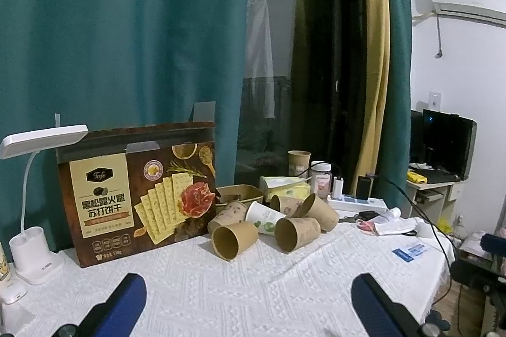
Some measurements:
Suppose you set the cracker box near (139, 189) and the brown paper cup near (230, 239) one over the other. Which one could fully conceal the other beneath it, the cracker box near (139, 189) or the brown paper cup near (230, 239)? the cracker box
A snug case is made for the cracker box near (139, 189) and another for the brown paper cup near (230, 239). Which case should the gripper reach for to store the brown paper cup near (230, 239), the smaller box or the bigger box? the smaller box
